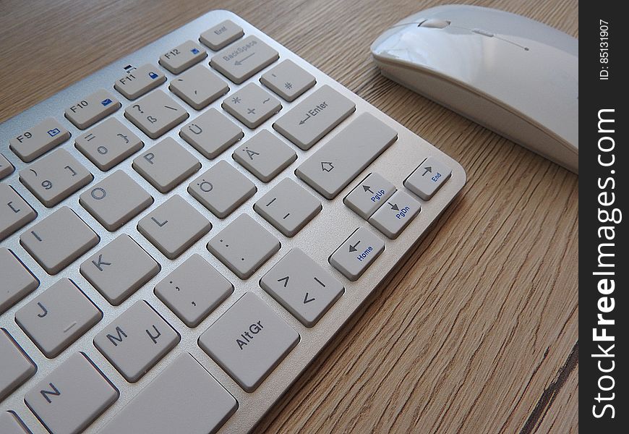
<question>Can you estimate how wide the keyboard key at column 249, row 341 actually is, in meters?</question>
<answer>0.015 metres</answer>
<question>Check which of the white keycap at column 346, row 155 and the keyboard key at column 249, row 341 is farther from the camera.</question>
<answer>the white keycap</answer>
<question>Give an estimate of the distance between the computer mouse at column 492, row 73 and the keyboard key at column 249, row 341. Answer in meters.</question>
<answer>0.093 metres</answer>
<question>What's the camera's distance to the computer mouse at column 492, row 73, in meters?</question>
<answer>0.171 metres</answer>
